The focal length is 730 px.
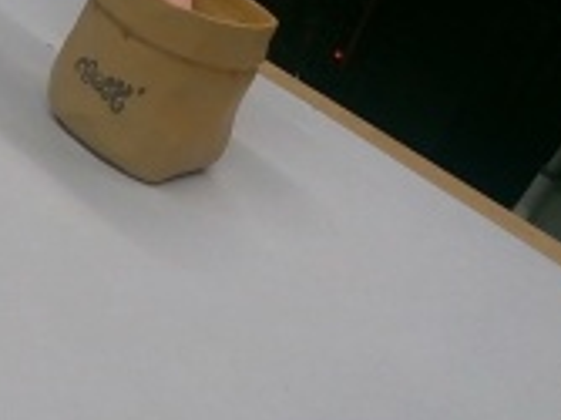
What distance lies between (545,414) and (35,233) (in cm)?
20.2

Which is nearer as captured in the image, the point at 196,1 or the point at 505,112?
the point at 196,1

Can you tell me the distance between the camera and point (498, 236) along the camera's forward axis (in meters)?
0.426

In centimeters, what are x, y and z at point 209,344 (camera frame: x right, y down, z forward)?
(-2.4, 4.4, 23.7)

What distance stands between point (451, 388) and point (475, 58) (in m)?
1.554

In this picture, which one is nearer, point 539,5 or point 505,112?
point 539,5

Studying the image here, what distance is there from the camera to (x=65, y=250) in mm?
248

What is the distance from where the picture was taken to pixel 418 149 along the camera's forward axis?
184.4 centimetres

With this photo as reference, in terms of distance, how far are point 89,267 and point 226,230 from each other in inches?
2.95

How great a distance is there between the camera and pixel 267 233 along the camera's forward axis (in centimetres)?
31.9

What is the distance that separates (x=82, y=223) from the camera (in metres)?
0.266

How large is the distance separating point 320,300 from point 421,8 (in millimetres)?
1637

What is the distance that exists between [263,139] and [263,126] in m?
0.022

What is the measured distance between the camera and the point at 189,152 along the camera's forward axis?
31.3 centimetres

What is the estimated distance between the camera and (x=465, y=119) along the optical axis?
5.752 ft

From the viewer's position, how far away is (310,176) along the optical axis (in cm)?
39.1

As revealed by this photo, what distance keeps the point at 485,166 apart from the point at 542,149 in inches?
5.10

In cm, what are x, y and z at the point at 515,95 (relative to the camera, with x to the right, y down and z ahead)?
(50.7, -24.8, 168.0)

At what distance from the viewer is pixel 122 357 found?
8.46 inches

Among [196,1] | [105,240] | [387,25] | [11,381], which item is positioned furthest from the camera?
[387,25]

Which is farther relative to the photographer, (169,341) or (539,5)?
(539,5)

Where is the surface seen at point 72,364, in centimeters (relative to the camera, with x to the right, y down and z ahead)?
(-6.0, 4.4, 20.3)

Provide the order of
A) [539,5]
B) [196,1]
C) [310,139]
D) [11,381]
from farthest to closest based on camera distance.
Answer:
[539,5]
[310,139]
[196,1]
[11,381]
